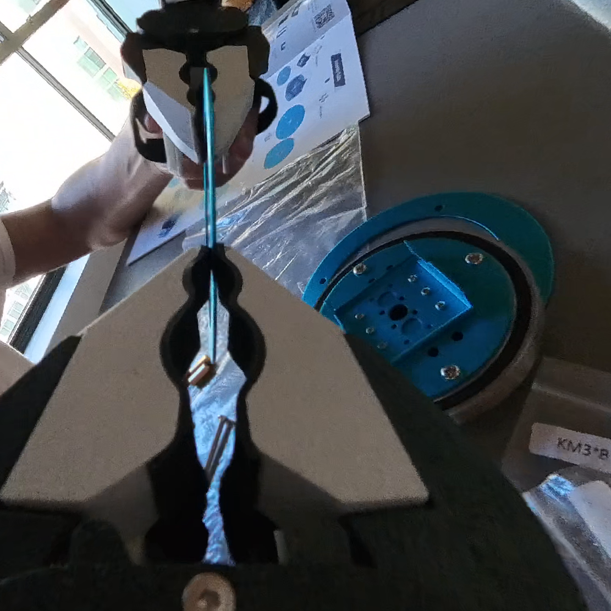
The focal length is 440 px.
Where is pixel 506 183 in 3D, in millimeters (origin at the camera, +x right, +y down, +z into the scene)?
(91, -59, 235)

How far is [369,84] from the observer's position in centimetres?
37.1

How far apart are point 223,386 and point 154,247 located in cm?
23.4

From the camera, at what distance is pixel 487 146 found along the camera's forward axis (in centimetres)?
25.6

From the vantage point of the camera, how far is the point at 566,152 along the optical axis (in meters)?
0.23

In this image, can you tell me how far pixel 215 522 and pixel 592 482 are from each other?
15.1cm

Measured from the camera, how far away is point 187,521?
213mm

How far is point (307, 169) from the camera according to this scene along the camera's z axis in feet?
1.14

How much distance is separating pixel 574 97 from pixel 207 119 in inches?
7.09

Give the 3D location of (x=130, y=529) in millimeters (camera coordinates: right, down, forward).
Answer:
(-28, 35, 66)

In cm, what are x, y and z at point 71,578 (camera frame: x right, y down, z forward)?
(-2.7, 3.2, 4.8)

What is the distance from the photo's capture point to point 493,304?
17.9cm

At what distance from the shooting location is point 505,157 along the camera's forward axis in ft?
0.80

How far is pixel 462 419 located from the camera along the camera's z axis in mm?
173

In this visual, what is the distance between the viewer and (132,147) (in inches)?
16.14
